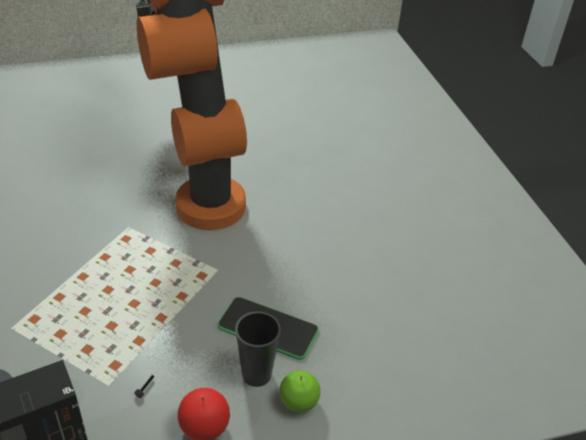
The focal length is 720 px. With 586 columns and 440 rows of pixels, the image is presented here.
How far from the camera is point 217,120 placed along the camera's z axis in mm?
1264

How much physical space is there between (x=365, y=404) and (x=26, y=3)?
1255 millimetres

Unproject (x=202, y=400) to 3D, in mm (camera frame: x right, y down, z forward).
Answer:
(-128, 255, 1015)

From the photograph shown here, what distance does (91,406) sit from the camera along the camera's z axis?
108.2 centimetres

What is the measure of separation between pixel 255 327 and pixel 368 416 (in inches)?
8.60

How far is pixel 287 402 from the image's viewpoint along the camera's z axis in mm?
1065

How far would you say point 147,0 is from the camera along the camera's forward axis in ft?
4.719

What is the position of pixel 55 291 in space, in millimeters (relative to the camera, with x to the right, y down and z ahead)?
(-415, 124, 1249)

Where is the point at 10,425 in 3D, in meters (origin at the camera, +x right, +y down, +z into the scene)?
(-0.333, 0.242, 0.843)

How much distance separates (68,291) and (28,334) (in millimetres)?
108

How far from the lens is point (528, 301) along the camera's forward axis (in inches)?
50.66

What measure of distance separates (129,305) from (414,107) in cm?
87.5

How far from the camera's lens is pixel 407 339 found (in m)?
1.209

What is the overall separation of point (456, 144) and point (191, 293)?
0.730m

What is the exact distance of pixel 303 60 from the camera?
188.6 cm

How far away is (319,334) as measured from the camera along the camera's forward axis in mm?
1207

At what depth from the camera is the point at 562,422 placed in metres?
1.104

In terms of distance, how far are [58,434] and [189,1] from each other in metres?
0.707
